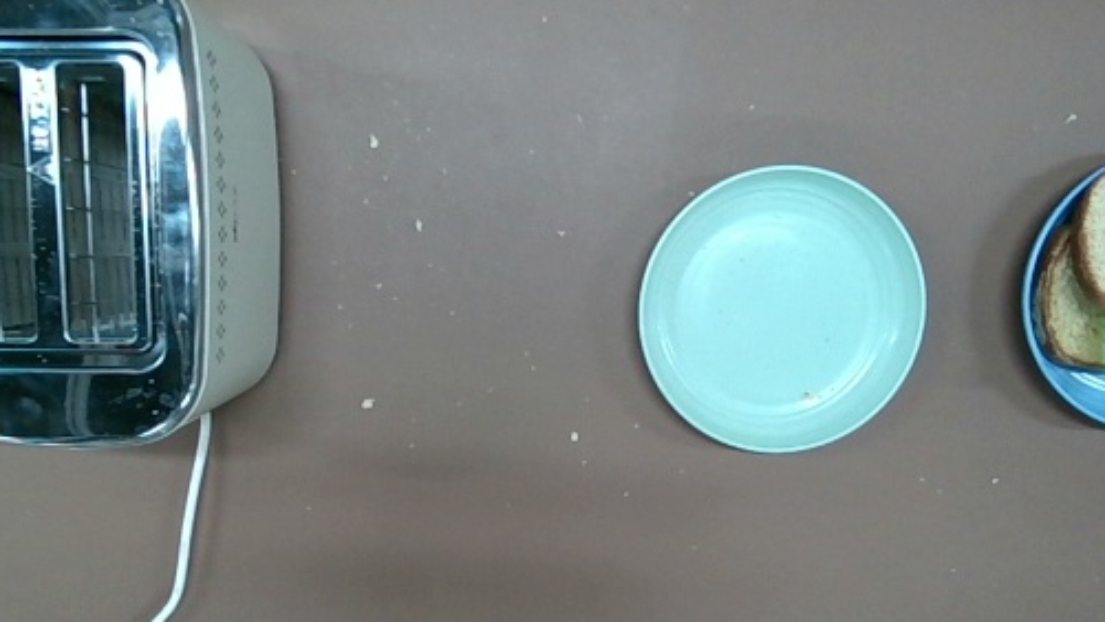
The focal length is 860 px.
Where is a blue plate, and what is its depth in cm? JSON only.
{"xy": [784, 301], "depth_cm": 59.9}
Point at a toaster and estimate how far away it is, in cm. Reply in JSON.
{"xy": [87, 126], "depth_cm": 44.2}
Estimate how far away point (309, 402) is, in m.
0.619
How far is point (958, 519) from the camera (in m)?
0.626
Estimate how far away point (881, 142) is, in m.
0.591
